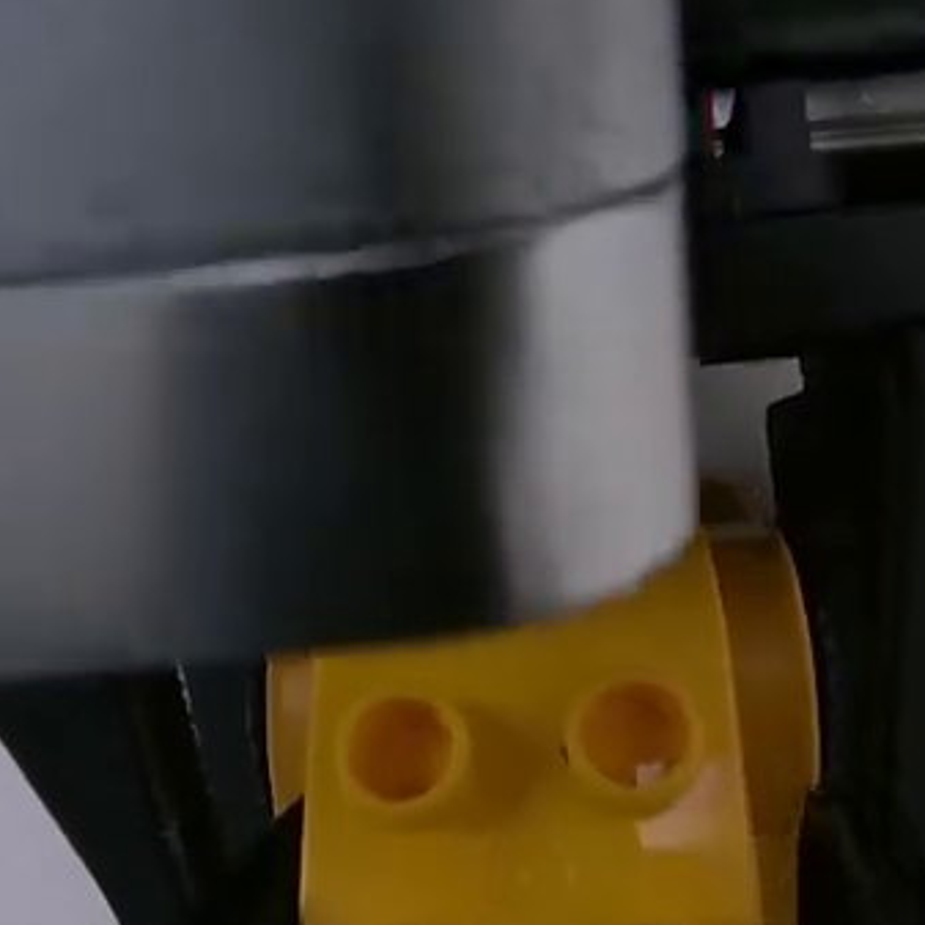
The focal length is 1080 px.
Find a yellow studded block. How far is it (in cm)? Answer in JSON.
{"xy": [533, 907], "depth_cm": 7.8}
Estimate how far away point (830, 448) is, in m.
0.09
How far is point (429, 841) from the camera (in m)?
0.08
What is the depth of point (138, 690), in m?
0.09
